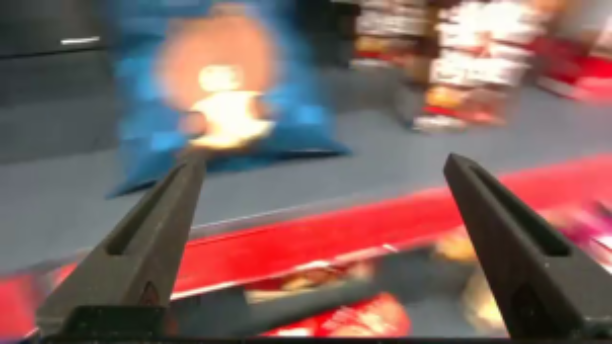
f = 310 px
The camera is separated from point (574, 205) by 11 in.
